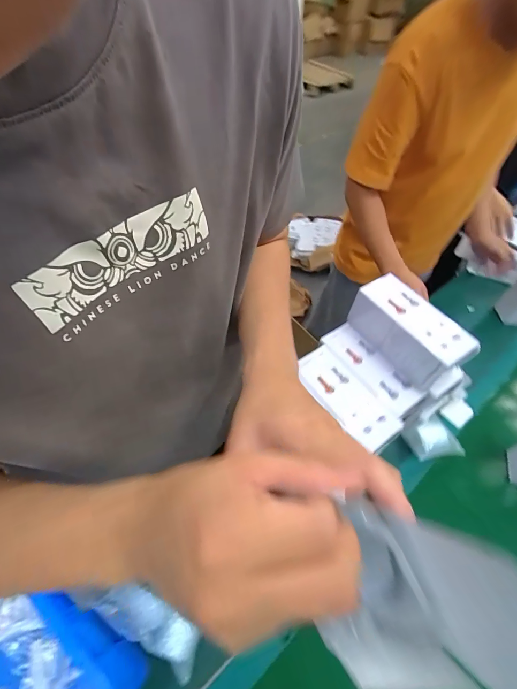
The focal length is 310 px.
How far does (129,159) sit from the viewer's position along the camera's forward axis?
0.187m

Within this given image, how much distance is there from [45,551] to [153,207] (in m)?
0.223

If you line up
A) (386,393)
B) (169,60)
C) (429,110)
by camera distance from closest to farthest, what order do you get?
(169,60) < (386,393) < (429,110)

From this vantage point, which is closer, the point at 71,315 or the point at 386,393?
the point at 71,315

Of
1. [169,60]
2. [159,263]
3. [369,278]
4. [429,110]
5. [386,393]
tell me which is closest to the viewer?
[169,60]

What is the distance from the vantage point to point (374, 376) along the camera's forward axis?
0.466m

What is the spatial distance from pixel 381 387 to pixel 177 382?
298 millimetres

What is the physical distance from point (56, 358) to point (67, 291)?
0.146 ft

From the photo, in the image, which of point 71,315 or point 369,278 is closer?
point 71,315

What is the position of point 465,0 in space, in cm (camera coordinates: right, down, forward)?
(34.1, -56.7, 51.0)

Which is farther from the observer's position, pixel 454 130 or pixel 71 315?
pixel 454 130

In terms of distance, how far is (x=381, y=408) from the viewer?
0.438 meters

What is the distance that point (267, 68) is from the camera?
0.724 ft

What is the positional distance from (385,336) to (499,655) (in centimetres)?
38.4

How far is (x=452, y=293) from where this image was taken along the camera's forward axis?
3.581 ft

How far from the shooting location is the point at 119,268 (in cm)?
21.6

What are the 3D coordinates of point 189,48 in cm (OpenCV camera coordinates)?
(-4.0, -17.2, 18.0)

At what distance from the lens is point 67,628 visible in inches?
15.08

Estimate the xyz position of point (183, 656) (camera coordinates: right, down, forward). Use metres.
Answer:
(-0.108, 0.453, 0.450)

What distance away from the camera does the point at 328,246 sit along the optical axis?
2.297 metres

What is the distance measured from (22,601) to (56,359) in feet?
1.839

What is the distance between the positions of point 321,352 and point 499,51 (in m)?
0.606

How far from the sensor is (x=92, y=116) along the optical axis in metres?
0.164
